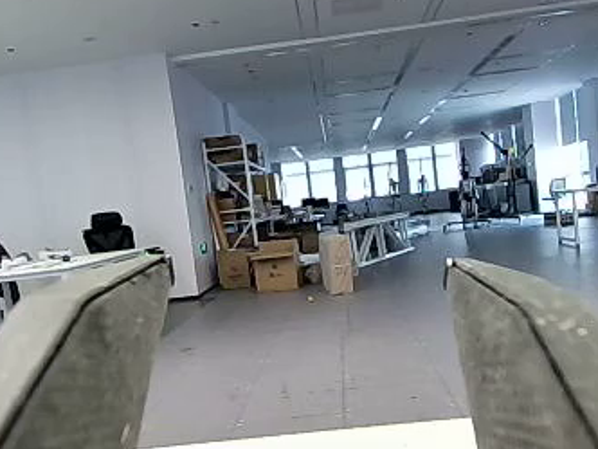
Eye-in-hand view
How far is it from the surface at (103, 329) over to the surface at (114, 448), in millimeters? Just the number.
17
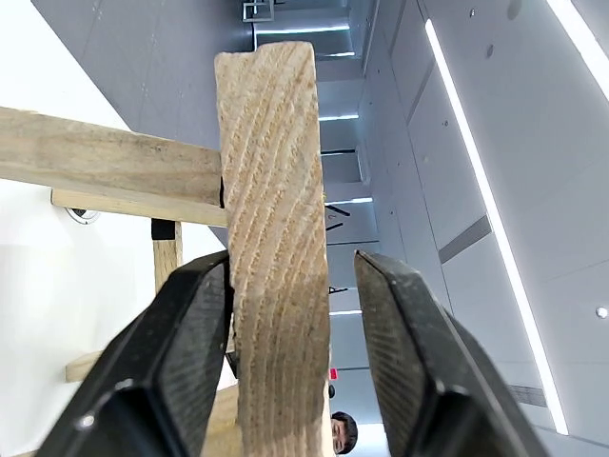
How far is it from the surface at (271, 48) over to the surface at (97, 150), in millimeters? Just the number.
64
